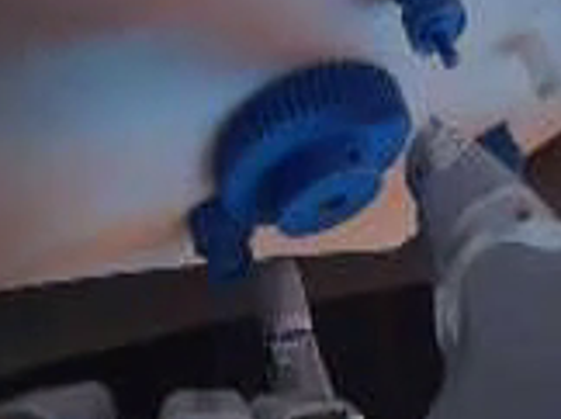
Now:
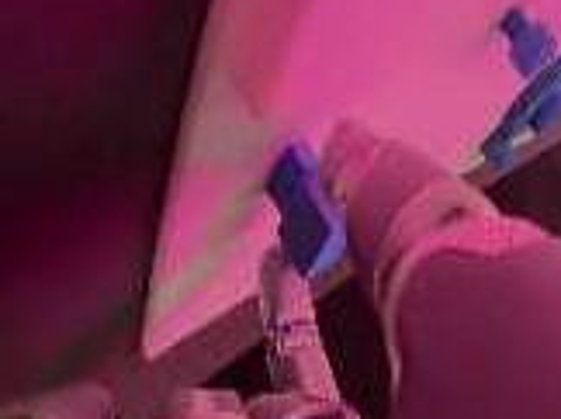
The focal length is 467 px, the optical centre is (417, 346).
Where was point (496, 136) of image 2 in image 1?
[208, 210]
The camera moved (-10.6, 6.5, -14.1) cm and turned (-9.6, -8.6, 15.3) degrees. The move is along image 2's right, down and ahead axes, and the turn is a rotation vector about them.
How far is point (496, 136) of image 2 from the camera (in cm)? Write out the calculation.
Same point in image 1: (208, 210)
Lens distortion: too large to triangulate
Depth by eye ≈ 28.2 cm
